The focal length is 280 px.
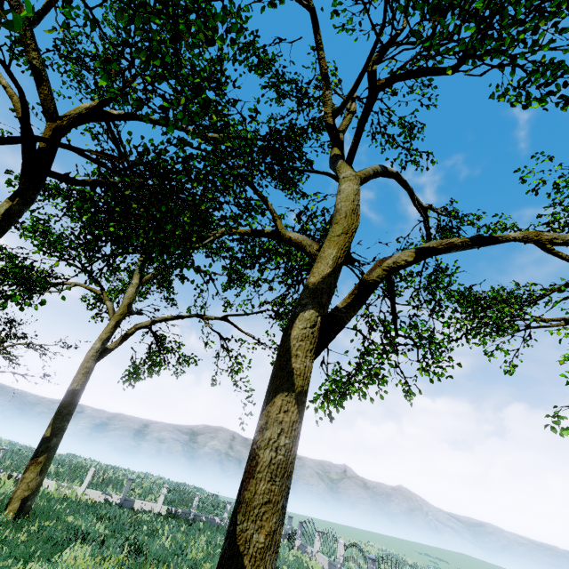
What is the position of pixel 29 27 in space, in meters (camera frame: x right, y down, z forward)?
(-7.83, -7.91, 8.74)

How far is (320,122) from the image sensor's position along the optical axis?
15.1 m

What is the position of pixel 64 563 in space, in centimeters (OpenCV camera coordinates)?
(-883, 1118, 1141)

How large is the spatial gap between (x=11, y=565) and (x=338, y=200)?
59.9ft

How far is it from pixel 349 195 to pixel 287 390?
205 inches

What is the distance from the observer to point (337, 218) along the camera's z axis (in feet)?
23.0

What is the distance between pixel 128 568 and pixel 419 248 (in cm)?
1805

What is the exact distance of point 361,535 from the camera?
51.5m

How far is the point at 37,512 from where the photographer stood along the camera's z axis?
54.1 ft

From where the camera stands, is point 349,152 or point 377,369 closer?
point 349,152

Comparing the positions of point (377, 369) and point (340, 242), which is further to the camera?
point (377, 369)

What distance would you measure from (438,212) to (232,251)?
40.4ft

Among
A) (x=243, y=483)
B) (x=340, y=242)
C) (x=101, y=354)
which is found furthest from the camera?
(x=101, y=354)

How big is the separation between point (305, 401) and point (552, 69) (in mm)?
11532

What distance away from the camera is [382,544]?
47406mm

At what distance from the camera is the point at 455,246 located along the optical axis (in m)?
7.01

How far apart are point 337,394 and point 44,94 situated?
1435 cm

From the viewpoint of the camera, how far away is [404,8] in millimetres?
7805

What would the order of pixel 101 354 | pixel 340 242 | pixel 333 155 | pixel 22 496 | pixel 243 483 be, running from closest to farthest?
pixel 243 483
pixel 340 242
pixel 333 155
pixel 22 496
pixel 101 354

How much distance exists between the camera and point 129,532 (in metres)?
18.1

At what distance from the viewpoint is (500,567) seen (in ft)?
198

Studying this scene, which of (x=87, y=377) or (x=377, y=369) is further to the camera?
(x=87, y=377)

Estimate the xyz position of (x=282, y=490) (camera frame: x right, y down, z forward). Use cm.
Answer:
(-3, 311, 430)
